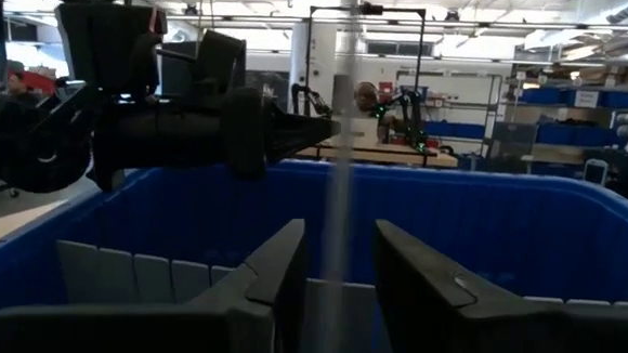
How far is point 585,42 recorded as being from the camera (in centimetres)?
486.3

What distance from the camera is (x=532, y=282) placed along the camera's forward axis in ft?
1.47

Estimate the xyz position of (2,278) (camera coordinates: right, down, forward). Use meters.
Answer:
(-0.207, 0.068, 0.225)

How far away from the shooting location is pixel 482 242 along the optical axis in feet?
1.46

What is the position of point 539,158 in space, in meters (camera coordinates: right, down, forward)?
(3.006, -0.240, 4.705)

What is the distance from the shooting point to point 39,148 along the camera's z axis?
0.765 feet

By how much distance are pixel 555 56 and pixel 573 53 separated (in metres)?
0.21

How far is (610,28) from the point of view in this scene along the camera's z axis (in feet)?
15.18

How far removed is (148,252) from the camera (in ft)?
1.30

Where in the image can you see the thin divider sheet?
(337,194)

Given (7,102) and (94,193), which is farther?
(94,193)

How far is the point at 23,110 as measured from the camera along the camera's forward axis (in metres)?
0.22

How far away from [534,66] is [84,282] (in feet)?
19.48

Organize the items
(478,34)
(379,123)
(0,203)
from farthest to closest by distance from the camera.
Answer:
(478,34)
(0,203)
(379,123)

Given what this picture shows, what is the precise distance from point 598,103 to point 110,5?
5.82 m

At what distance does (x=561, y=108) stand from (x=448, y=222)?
5.44 meters

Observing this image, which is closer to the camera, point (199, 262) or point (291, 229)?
point (291, 229)

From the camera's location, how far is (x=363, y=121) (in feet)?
7.05
